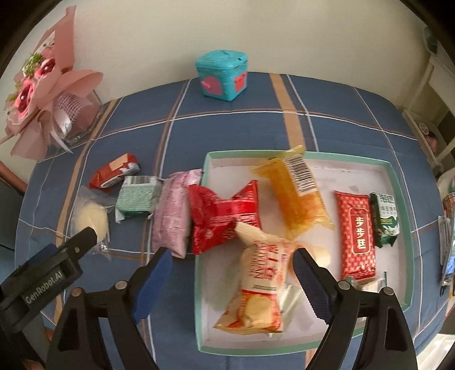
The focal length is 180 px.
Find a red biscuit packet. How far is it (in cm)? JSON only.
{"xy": [215, 216], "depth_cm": 15.7}
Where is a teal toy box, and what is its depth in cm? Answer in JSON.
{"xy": [221, 70], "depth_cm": 22.5}
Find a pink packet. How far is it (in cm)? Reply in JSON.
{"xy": [171, 231], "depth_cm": 16.5}
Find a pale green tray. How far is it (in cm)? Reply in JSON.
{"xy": [330, 157], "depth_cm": 20.4}
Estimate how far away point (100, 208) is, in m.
0.189
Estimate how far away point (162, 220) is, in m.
0.168
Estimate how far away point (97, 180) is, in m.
0.195
